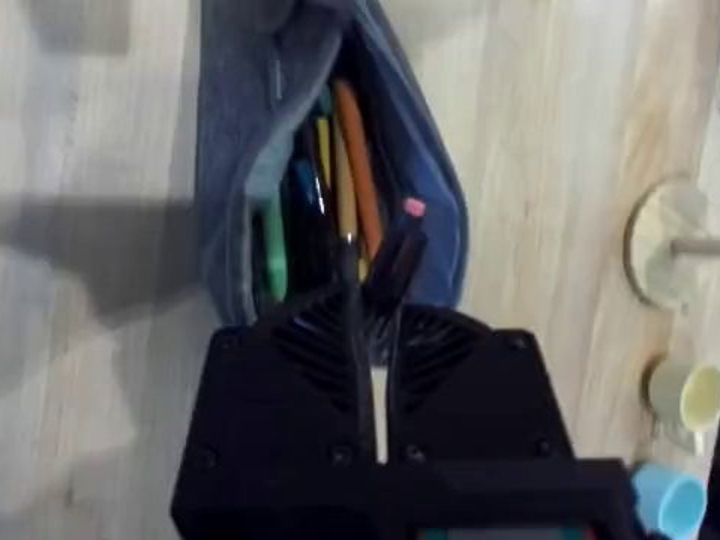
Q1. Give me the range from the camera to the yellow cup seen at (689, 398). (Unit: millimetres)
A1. The distance from the camera to the yellow cup seen at (689, 398) is 436 millimetres.

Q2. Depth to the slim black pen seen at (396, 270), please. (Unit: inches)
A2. The range from the camera to the slim black pen seen at (396, 270) is 7.4 inches.

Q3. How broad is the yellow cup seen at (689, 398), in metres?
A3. The physical width of the yellow cup seen at (689, 398) comes out to 0.063 metres.

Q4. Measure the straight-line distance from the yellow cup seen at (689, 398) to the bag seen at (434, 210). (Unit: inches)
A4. The Euclidean distance from the yellow cup seen at (689, 398) to the bag seen at (434, 210) measures 12.1 inches.

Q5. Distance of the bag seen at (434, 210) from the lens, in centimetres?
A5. Looking through the camera, the bag seen at (434, 210) is about 26.9 centimetres away.

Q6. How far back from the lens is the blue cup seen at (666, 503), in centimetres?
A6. The blue cup seen at (666, 503) sits 44.1 centimetres from the camera.

